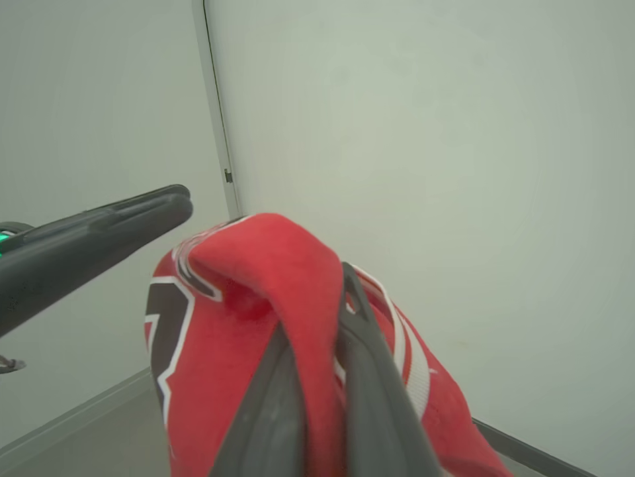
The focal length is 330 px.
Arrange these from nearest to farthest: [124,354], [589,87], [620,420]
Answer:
[589,87] → [620,420] → [124,354]

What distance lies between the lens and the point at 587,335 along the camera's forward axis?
41.8 centimetres

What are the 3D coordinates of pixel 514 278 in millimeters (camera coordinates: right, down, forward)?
(303, 60, 474)

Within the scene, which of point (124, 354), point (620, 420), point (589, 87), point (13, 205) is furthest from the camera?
point (124, 354)

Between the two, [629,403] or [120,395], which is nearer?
[629,403]

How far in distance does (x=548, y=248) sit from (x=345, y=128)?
39.8 centimetres

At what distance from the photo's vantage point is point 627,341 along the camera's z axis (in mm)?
385

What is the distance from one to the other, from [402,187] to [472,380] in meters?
0.384

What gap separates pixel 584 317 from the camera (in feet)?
1.365

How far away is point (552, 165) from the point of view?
1.321 feet

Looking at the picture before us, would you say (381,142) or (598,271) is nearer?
(598,271)

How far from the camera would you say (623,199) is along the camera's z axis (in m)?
0.357

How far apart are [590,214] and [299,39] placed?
572 millimetres

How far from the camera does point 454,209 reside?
516 mm

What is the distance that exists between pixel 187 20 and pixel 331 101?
15.73 inches

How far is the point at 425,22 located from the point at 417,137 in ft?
0.512

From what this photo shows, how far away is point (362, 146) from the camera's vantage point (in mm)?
611

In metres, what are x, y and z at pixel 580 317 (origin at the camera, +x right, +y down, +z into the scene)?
(0.371, 0.109, 0.419)

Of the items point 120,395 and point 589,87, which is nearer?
point 589,87

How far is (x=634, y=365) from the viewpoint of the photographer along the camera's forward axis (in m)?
0.384

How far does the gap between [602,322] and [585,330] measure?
0.026 metres

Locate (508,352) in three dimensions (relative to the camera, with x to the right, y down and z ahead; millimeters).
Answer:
(321, 190, 510)

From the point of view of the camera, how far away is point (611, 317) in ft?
1.287
